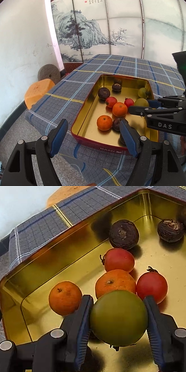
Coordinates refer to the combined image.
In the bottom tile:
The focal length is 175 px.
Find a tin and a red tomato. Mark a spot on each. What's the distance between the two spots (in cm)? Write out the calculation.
Tin: at (175, 204), depth: about 20.4 cm
Red tomato: at (151, 287), depth: about 15.2 cm
Gap in the image plane: about 10.1 cm
Depth gap = 20.4 - 15.2 = 5.2 cm
Straight-line distance = sqrt(gap in the image plane^2 + depth gap^2) = sqrt(10.1^2 + 5.2^2) = 11.4 cm
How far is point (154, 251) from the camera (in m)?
0.217
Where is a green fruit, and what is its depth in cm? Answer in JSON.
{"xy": [119, 318], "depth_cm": 9.3}
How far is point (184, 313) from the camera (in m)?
0.153
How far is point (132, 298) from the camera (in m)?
0.101
